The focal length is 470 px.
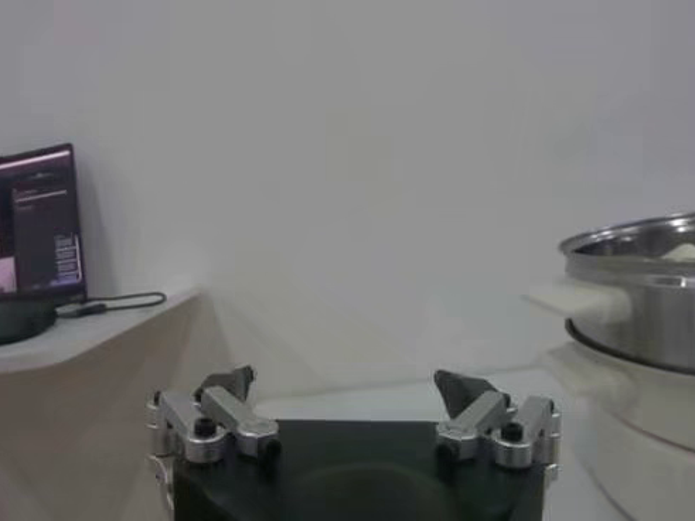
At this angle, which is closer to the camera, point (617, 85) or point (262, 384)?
point (617, 85)

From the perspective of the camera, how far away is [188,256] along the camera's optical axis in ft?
2.463

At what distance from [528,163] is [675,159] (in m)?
0.191

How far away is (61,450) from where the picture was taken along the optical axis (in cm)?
80.4

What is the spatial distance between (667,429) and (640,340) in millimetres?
65

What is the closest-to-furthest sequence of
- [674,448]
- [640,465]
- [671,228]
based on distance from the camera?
[674,448] → [640,465] → [671,228]

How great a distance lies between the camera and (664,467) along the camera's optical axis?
34.0cm

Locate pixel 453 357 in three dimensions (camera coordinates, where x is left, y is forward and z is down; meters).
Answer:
(-0.161, 0.717, 0.148)

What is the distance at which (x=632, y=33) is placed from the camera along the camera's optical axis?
2.103 feet

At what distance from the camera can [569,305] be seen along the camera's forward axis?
348mm

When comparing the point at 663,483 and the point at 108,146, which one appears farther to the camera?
the point at 108,146

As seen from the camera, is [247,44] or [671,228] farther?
[247,44]

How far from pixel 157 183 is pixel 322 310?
33.8cm

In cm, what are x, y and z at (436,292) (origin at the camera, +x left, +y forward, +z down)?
(-13.4, 71.0, 4.8)

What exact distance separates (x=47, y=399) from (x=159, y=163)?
468 mm

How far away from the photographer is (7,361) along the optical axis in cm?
43.1

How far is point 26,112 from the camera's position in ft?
2.500

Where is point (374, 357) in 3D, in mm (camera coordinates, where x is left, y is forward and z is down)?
(-41, 732, 152)

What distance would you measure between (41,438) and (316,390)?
0.515 metres

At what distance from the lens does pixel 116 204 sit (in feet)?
2.484

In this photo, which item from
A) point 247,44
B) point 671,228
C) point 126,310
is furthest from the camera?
point 247,44

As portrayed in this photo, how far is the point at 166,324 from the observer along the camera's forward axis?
2.513 feet

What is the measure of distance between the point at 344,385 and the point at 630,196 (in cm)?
50.0
